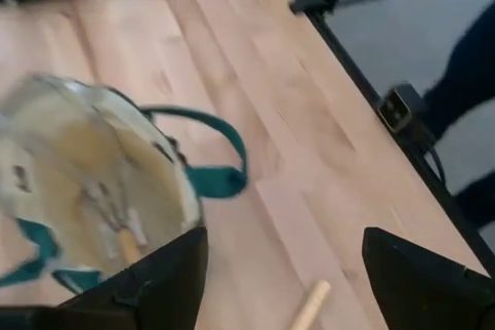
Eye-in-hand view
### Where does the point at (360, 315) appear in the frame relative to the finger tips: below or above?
below

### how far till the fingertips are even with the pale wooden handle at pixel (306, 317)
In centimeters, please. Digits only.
16.5

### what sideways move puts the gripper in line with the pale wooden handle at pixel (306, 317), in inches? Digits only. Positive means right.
+1.5

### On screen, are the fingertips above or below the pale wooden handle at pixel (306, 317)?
above

